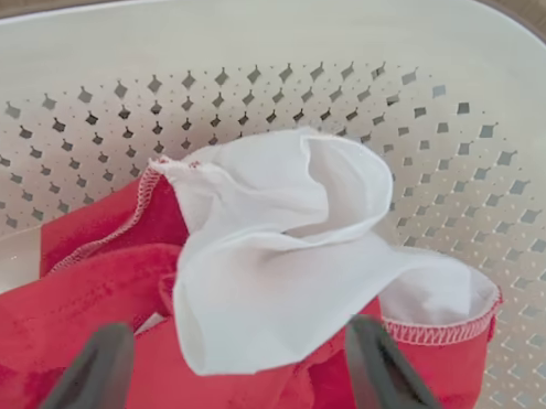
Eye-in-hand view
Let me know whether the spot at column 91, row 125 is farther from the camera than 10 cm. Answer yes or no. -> Yes
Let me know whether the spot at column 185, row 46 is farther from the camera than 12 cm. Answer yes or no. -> Yes
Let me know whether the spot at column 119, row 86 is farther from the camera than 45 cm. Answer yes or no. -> No
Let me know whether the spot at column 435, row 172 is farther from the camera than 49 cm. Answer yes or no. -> No
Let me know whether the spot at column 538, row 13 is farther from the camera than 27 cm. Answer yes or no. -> No
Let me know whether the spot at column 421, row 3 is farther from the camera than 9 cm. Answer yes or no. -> Yes
